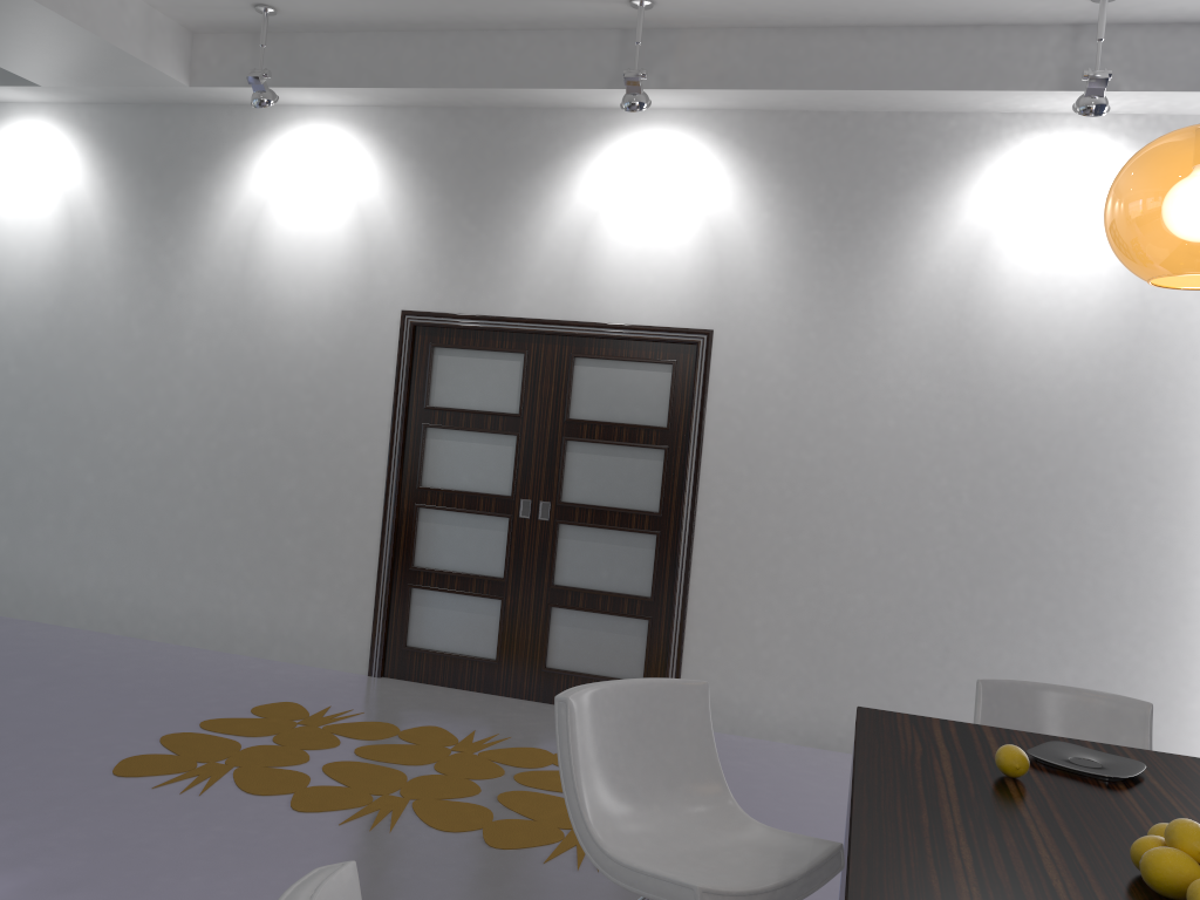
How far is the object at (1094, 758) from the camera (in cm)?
243.1
